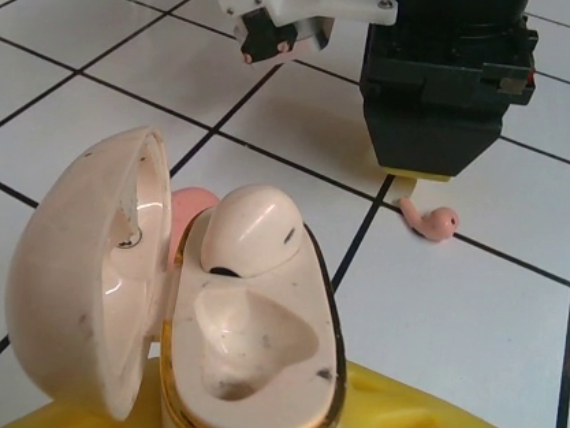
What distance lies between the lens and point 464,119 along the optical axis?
24.5 cm

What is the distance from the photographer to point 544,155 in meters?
0.341

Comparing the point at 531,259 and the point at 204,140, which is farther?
the point at 204,140

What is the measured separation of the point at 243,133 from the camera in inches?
12.25

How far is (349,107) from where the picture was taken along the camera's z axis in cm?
34.5

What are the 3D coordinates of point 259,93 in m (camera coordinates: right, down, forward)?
(-0.017, -0.076, 0.340)

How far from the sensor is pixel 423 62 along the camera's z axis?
0.210 m

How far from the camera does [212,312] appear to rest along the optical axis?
72 millimetres

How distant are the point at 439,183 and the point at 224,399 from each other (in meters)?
0.265

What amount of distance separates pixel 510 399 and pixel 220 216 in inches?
7.46

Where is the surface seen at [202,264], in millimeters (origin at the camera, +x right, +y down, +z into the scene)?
(-12, 7, 78)

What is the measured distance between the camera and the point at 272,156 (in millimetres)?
302

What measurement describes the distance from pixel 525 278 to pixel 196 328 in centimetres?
23.9

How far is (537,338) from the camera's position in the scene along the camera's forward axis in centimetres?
24.8

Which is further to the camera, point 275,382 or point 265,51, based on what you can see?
point 265,51

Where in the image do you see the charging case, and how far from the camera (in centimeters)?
(253, 390), 6.4 centimeters

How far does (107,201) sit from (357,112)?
0.295 meters
